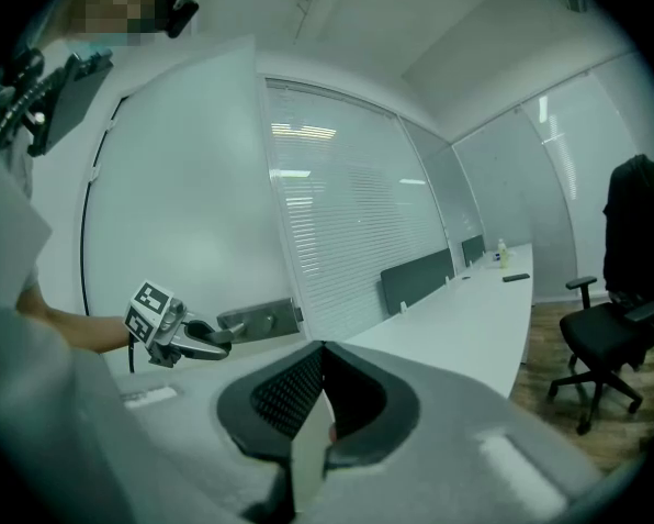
In this image, which is closer: the handle at (260, 320) or the point at (200, 151)? Answer in JSON.
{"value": "handle at (260, 320)"}
Estimate the camera's range to the point at (292, 190). (in cm) Answer in JSON.
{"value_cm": 68.3}
Identify whichever of the point at (429, 130) and the point at (440, 216) lies farther from the camera. Answer in JSON.
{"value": "point at (429, 130)"}
If I'm looking through this camera, how far away is the point at (475, 224)? (in cm) Answer in JSON.
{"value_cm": 152.1}
I want to know how far the point at (433, 175) is from the camera. (in cm) Answer in JSON.
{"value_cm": 123.4}
Let me know whether the point at (216, 355) is farther from the camera than 10 centimetres. Answer in JSON.
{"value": true}
